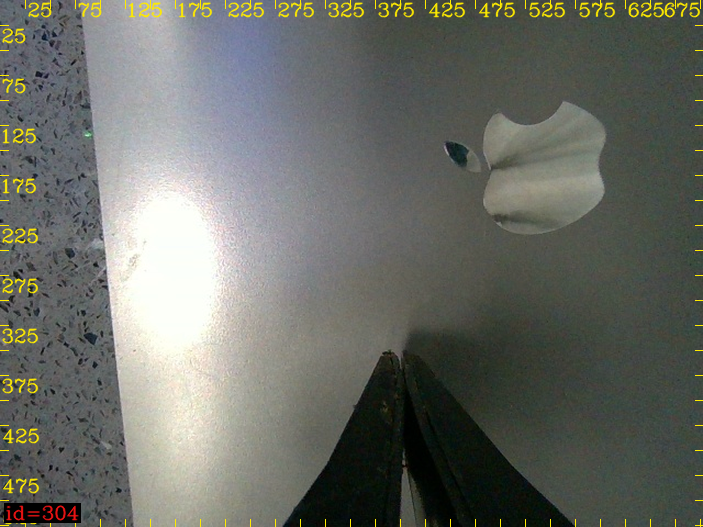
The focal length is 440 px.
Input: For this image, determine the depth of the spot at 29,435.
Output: 12.6 cm.
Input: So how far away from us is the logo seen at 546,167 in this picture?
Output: 10.5 cm.
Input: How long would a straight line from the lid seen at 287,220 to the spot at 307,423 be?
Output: 5.1 cm.
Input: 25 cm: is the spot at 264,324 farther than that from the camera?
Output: No.
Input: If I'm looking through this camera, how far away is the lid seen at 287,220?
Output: 10.6 cm.
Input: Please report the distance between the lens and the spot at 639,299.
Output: 10.8 cm.
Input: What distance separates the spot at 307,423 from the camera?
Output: 11.1 cm.
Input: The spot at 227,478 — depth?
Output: 11.3 cm.
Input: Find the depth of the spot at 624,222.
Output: 10.6 cm.
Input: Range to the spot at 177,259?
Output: 10.8 cm.
